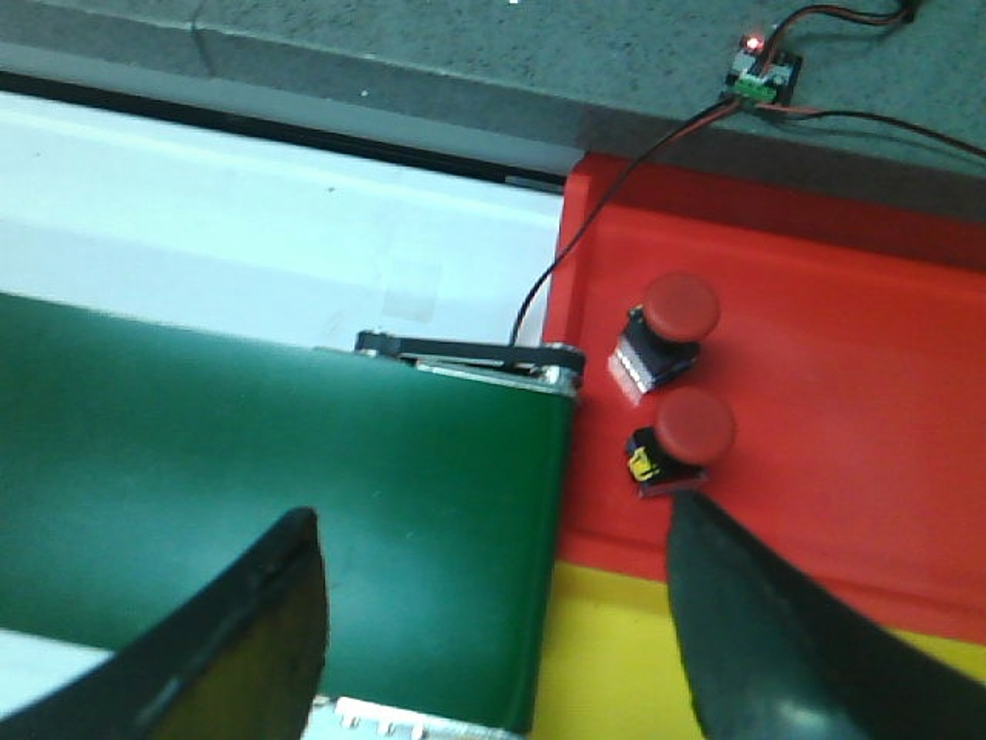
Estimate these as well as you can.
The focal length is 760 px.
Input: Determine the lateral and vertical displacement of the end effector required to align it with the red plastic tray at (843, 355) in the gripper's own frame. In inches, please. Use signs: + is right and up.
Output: [8.0, -3.5]
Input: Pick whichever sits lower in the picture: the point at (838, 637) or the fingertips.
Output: the point at (838, 637)
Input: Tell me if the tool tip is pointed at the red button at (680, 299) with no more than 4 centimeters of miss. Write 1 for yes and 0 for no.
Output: 0
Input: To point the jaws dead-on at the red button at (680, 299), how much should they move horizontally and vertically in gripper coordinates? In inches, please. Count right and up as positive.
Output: [3.5, -1.4]
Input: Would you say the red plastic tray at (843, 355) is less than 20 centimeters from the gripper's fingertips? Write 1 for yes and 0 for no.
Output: 0
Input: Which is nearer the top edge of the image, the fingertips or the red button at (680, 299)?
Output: the red button at (680, 299)
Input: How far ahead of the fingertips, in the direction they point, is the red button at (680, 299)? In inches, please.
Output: 10.4
